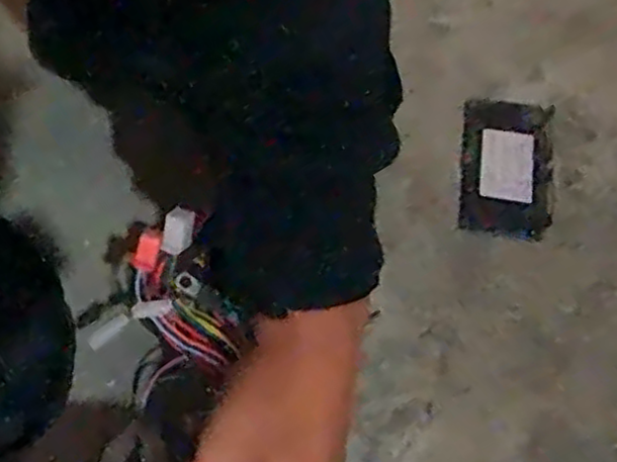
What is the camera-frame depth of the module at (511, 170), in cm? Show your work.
Edges: (507, 101), (508, 237)
Actual size across the view ≈ 10.7 cm
Size in the image = sqrt((508 - 507)^2 + (237 - 101)^2) = 136 px
Focal length ≈ 720 px
Depth = focal length * actual size / size in the image = 720 * 10.7 / 136 = 56.6 cm
